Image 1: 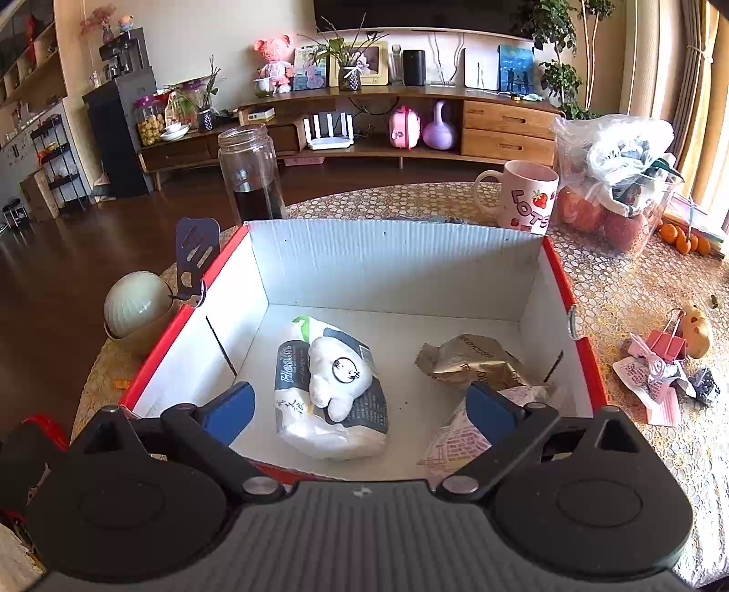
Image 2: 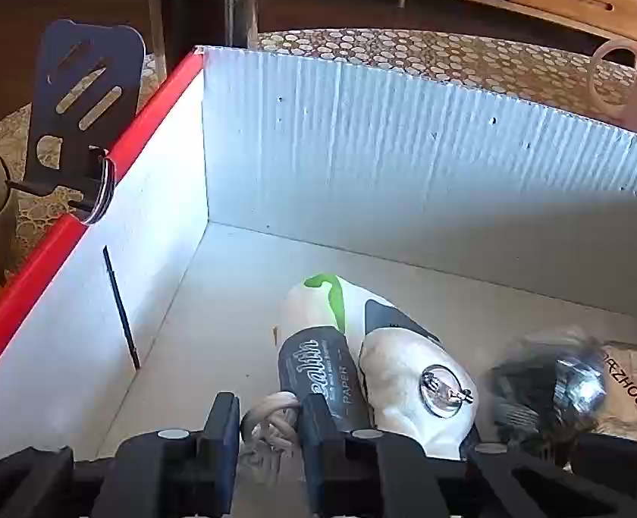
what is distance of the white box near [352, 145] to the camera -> Around 253 mm
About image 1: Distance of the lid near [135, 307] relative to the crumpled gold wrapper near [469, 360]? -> Around 308 mm
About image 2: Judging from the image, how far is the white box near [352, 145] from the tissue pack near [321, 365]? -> Around 114 mm
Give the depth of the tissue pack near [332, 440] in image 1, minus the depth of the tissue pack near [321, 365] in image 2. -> 27 mm
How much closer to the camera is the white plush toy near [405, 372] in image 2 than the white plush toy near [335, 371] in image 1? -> 52 mm
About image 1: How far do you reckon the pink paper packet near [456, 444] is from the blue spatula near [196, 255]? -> Around 273 mm
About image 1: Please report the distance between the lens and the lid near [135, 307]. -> Around 285 mm
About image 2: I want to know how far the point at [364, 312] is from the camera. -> Around 204 mm
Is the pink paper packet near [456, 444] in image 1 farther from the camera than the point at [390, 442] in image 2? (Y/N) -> Y
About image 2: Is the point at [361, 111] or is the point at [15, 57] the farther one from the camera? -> The point at [15, 57]
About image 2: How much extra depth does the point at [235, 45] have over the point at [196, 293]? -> Around 50 mm
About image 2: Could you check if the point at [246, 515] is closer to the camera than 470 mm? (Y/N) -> Y
